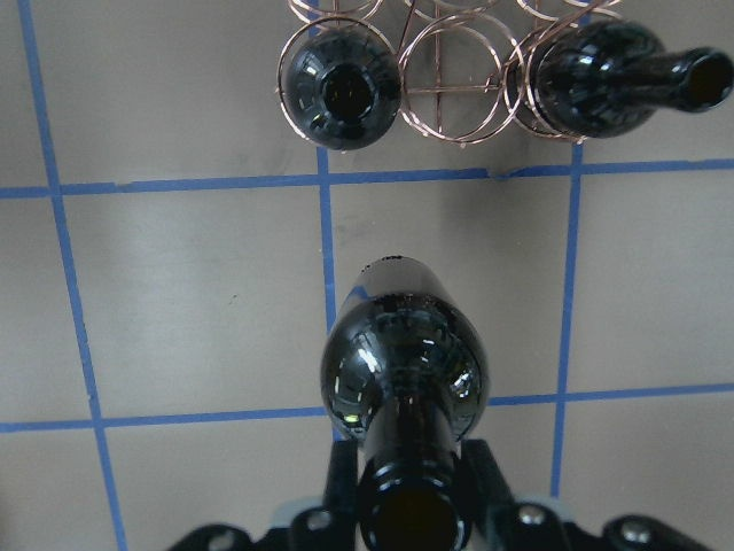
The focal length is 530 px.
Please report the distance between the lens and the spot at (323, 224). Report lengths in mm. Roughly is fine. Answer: 503mm
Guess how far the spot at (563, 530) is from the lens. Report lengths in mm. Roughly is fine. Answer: 107mm
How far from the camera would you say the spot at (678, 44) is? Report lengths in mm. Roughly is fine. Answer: 475mm
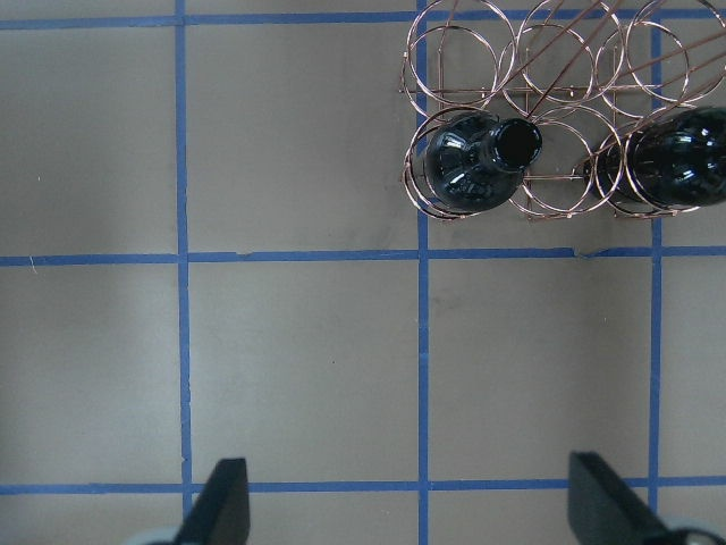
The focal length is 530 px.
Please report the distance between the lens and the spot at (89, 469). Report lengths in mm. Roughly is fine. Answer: 545mm
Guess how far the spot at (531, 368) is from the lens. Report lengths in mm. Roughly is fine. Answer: 538mm
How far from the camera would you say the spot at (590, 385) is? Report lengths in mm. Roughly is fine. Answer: 539mm
